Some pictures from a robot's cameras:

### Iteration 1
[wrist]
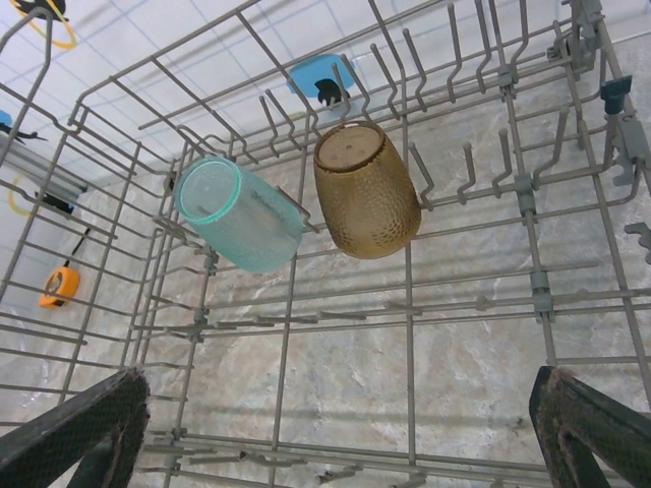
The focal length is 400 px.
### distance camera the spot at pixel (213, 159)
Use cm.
29.8 cm

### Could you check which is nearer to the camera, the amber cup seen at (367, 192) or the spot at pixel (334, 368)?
the amber cup seen at (367, 192)

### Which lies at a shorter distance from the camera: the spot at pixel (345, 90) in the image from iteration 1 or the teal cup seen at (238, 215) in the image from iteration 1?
the teal cup seen at (238, 215) in the image from iteration 1


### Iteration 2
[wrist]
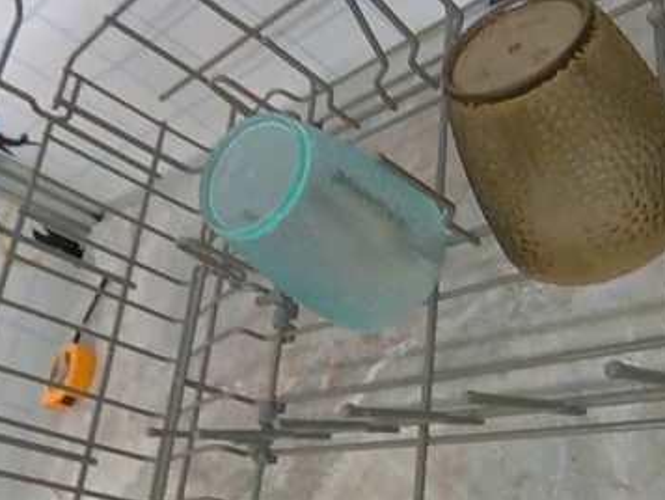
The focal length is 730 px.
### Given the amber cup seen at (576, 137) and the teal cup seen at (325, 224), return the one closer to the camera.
the amber cup

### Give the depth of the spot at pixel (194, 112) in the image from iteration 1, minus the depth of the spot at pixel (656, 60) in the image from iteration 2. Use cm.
21.9 cm


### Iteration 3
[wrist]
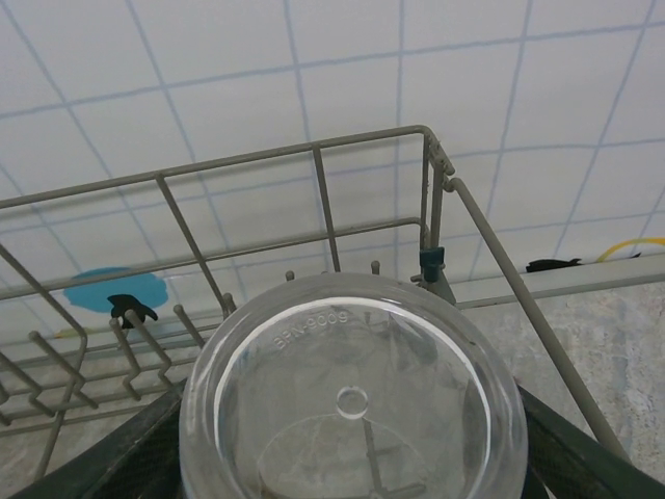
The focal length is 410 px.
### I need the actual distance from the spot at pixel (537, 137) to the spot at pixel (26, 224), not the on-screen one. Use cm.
37.8 cm


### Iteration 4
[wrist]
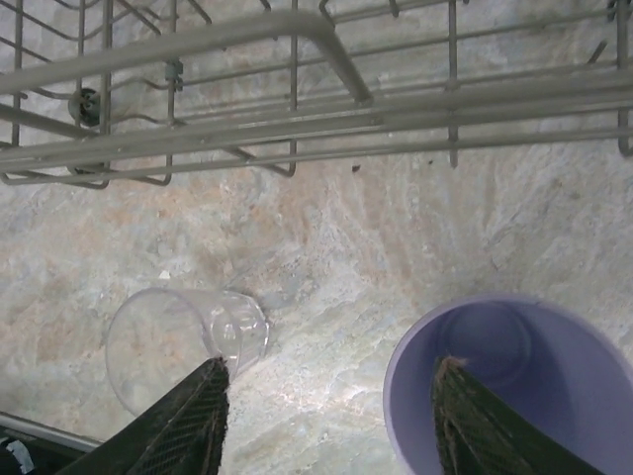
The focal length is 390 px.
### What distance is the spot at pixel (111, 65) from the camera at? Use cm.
10.0 cm

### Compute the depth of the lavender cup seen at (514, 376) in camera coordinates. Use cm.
24.1 cm

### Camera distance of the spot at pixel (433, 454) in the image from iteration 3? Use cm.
8.5 cm


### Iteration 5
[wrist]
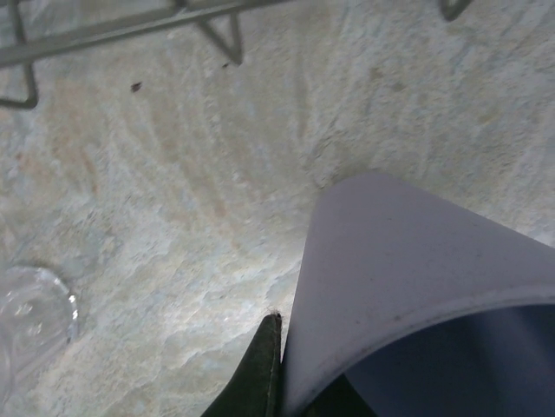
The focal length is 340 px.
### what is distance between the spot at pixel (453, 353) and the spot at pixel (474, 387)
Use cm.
1.2 cm

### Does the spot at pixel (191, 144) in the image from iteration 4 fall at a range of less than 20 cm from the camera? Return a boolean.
true


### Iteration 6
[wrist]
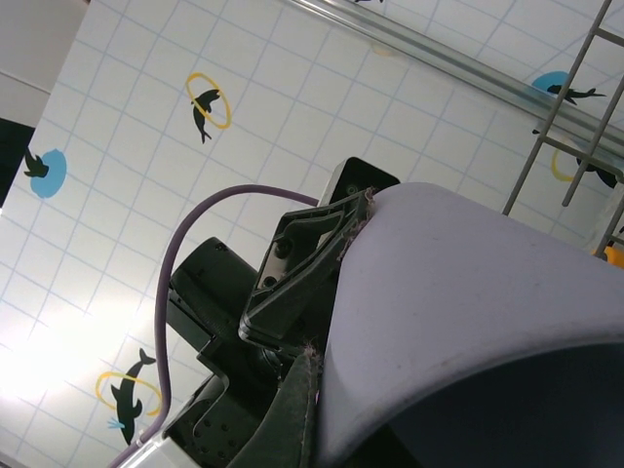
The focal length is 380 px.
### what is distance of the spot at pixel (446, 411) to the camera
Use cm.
12.2 cm

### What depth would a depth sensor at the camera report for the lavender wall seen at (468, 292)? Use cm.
7.0 cm

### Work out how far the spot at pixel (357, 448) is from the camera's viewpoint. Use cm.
5.7 cm

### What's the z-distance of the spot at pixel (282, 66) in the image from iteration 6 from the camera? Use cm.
67.0 cm

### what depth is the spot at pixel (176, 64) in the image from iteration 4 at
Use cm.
31.3 cm

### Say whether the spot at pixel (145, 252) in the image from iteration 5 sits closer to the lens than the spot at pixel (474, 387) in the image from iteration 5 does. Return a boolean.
false

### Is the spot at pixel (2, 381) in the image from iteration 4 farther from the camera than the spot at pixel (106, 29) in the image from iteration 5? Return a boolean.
true

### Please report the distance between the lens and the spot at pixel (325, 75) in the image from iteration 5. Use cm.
17.8 cm

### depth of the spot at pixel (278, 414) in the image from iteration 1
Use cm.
31.2 cm

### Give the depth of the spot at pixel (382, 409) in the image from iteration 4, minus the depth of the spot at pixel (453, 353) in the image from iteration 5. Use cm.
15.3 cm

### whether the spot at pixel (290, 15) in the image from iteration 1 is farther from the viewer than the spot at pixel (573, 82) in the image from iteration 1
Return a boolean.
true

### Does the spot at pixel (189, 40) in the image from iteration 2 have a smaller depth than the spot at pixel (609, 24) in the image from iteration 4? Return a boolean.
false

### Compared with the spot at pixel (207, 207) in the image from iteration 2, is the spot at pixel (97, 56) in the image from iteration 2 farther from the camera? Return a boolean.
true

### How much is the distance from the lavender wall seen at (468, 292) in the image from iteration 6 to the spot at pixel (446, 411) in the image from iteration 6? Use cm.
7.1 cm

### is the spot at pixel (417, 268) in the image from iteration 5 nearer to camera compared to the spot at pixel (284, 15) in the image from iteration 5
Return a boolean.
true

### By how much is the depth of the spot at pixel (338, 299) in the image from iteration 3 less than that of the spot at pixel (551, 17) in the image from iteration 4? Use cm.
15.7 cm

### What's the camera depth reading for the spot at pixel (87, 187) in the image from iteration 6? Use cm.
70.6 cm

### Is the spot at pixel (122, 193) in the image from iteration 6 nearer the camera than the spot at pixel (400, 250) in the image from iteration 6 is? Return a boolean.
false

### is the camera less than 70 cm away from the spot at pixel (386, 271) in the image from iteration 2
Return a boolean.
true

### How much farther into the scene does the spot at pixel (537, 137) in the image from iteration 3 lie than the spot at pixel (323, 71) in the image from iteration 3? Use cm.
4.1 cm

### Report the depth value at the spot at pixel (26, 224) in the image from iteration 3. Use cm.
30.1 cm

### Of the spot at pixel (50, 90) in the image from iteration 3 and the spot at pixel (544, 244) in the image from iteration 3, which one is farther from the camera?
the spot at pixel (544, 244) in the image from iteration 3

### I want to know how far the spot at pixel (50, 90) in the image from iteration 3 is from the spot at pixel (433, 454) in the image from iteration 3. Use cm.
27.7 cm

